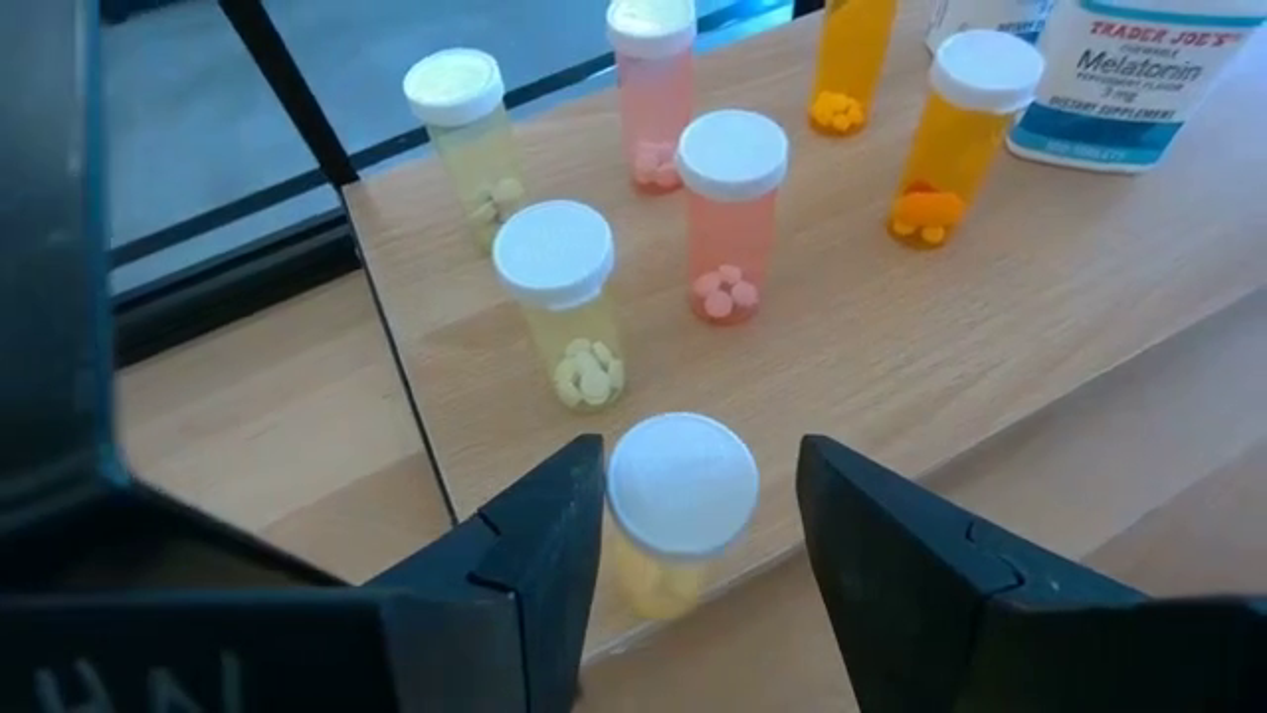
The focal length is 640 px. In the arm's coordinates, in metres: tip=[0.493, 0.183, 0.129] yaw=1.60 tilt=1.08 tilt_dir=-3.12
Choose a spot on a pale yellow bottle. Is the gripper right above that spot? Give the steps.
Pale yellow bottle: pixel (680, 504)
Spot straight below the gripper: (695, 484)
Offset right in the image ≈ -0.003 m
Offset up in the image ≈ -0.004 m
Image right, in the arm's axes = (cos(yaw), sin(yaw)) = (cos(1.60), sin(1.60)) = (-0.029, 1.000)
Image up, in the arm's axes = (-sin(yaw), cos(yaw)) = (-1.000, -0.029)
Move = offset right × image right + offset up × image up = -0.003 × (-0.029, 1.000) + (-0.004) × (-1.000, -0.029) = (0.004, -0.003) m
Target = tip + move = (0.493, 0.183) + (0.004, -0.003) = (0.497, 0.180) m
Length of the move = √(0.004² + (-0.003)²) = 0.005 m
Lined up (within 0.02 m)? 0.005 < 0.02, so yes
